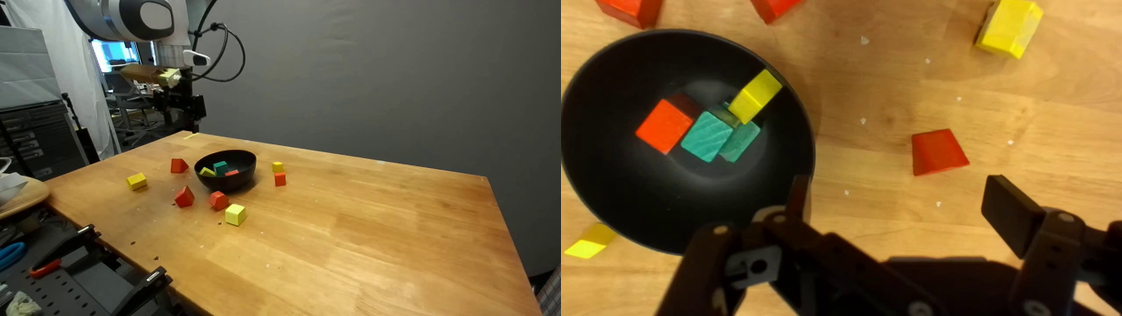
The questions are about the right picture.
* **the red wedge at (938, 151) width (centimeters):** 5
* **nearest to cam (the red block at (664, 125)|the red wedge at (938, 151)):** red block
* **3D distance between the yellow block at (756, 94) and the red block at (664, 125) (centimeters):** 8
